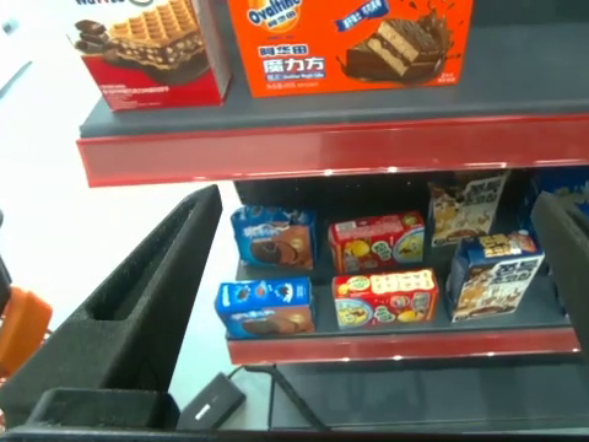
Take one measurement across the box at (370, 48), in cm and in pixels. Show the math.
Real size ≈ 16.3 cm
Edges: (239, 48), (464, 48)
Size in the image = 464 - 239 = 225 px
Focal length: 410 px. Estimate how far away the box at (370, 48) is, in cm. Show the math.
Depth = focal length * real size / size in the image = 410 * 16.3 / 225 = 29.7 cm
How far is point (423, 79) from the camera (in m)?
0.317
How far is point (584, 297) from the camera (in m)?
0.100
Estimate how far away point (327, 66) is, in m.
0.304
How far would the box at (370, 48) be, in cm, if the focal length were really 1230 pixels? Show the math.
Depth = focal length * real size / size in the image = 1230 * 16.3 / 225 = 89.1 cm
